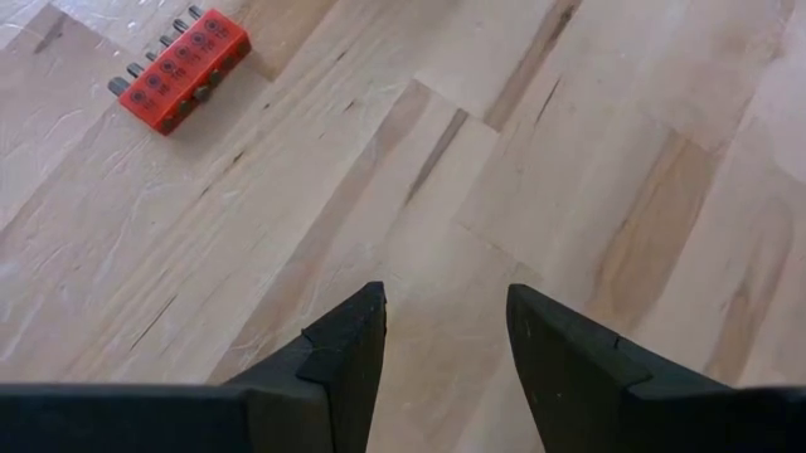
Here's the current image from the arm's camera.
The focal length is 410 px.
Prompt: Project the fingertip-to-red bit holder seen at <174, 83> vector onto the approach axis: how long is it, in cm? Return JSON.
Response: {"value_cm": 5.7}

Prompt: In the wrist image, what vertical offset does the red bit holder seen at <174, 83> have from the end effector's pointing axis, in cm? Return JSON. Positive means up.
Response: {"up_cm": 5.6}

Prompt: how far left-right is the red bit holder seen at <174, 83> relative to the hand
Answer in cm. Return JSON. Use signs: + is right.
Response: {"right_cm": -9.3}

